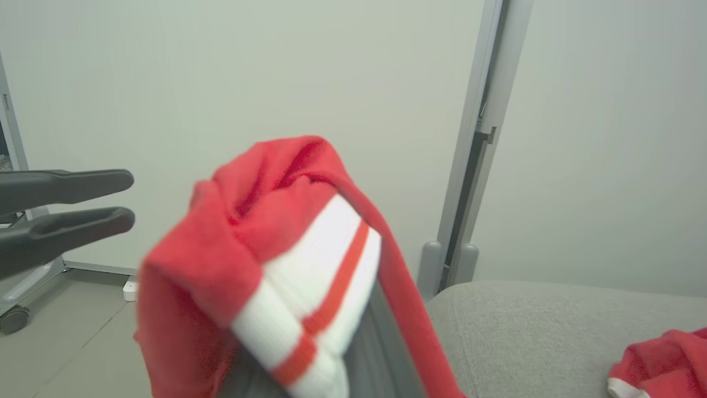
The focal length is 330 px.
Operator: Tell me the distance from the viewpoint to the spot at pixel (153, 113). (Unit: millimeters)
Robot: Approximately 631 mm.
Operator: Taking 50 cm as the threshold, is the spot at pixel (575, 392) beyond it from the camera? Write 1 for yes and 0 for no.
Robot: 0
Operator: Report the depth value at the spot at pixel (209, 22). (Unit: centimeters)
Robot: Approximately 56.5 cm.
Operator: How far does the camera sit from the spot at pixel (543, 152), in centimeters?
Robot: Approximately 65.6 cm.
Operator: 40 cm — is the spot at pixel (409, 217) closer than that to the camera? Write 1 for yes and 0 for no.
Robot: 0
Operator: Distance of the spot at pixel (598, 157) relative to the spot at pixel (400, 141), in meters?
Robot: Approximately 0.381 m.
